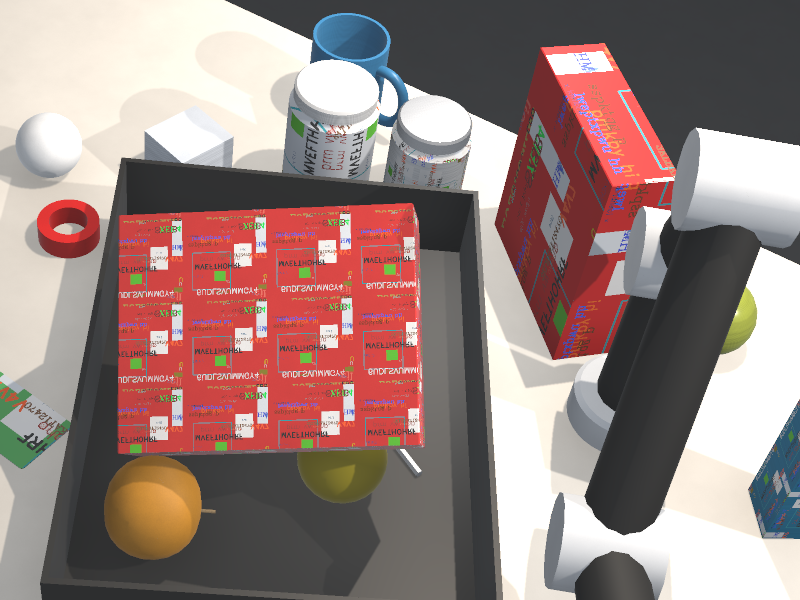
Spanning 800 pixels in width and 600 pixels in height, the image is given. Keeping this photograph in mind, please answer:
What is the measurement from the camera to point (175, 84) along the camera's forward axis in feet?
4.364

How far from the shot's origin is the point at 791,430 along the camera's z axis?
1.022m

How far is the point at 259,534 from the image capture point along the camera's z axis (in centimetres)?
100.8

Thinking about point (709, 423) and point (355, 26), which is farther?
point (355, 26)

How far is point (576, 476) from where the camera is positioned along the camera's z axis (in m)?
1.084

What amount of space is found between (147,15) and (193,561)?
0.634m

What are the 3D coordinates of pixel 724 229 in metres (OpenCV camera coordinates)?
(0.198, -0.043, 0.845)

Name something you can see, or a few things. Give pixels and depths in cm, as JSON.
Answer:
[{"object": "jar", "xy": [429, 143], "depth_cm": 117.7}]

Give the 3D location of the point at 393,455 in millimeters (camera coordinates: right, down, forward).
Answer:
(-5, 120, 1071)

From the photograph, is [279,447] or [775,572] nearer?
[279,447]

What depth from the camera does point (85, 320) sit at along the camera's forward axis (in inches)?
44.19

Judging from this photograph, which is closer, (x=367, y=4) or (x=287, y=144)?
(x=287, y=144)

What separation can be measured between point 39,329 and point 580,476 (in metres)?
0.447

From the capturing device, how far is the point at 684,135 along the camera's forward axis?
2553 mm

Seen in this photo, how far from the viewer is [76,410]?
3.187ft

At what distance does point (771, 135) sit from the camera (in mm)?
2587

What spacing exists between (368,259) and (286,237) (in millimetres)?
59

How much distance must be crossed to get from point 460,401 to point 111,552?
30.2cm
